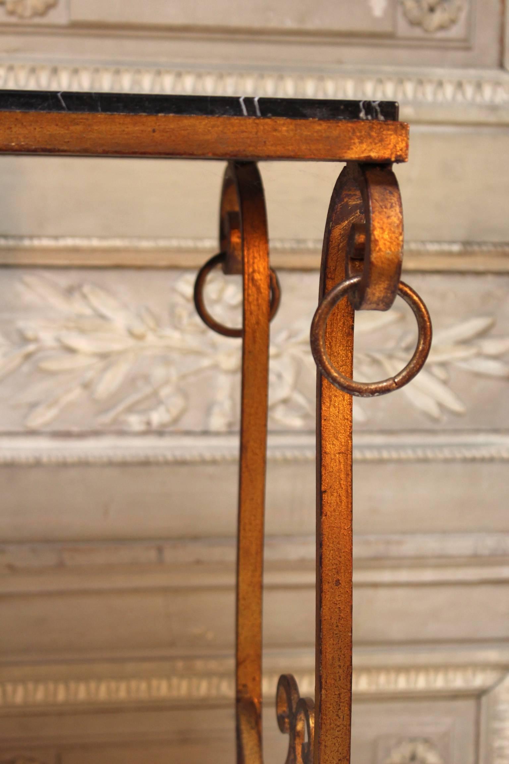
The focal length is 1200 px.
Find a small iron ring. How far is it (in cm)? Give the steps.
Position in the image: (368, 386)
Endpoints: (311, 340), (429, 345)
Size in pixels = √((429 - 311)² + (345 - 340)²) = 118 px
Physical size ≈ 6.7 cm
Depth = focal length · physical size / size in pixels = 1200 · 6.7 / 118 = 68.1 cm
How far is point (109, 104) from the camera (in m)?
0.685
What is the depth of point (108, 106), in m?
0.685
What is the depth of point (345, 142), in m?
0.686
